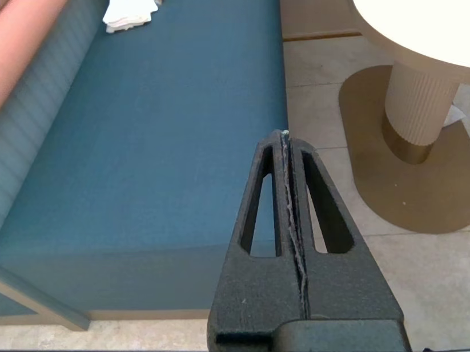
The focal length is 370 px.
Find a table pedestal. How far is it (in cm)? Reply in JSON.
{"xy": [421, 179], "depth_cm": 113.3}
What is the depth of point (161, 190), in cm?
66.6
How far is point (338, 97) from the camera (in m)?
1.400
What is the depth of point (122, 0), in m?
1.090
